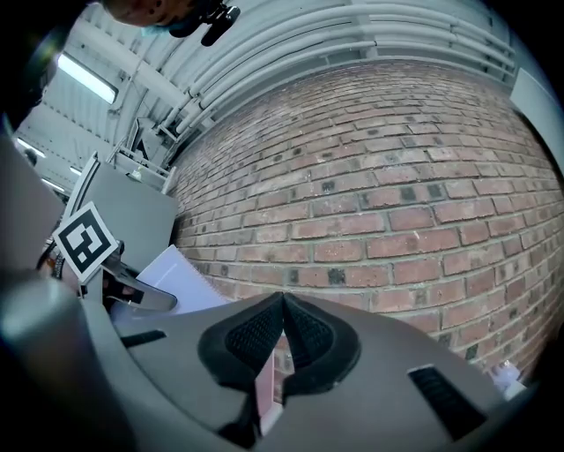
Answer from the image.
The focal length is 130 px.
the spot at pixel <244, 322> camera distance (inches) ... 2.4
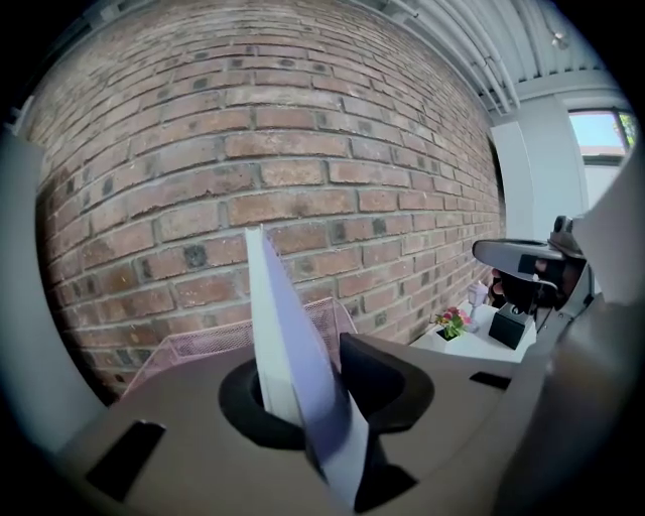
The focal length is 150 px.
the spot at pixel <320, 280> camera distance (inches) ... 11.5
